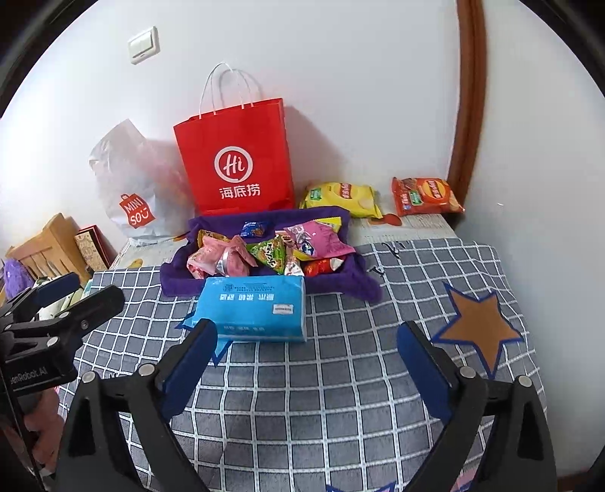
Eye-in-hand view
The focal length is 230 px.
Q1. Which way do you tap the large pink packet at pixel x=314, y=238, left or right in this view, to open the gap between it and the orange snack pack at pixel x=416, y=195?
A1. left

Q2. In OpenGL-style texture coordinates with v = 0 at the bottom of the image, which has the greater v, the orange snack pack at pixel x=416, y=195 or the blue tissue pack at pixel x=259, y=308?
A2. the orange snack pack

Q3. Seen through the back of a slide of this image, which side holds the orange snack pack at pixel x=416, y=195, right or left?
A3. left

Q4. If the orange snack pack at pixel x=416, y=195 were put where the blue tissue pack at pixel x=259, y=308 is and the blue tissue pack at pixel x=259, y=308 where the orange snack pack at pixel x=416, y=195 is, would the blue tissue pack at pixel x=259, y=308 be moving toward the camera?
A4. no

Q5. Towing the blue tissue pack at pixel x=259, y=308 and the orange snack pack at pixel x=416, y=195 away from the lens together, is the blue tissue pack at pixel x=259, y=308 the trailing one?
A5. yes

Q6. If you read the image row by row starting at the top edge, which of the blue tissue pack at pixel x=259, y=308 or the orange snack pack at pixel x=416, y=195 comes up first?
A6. the orange snack pack

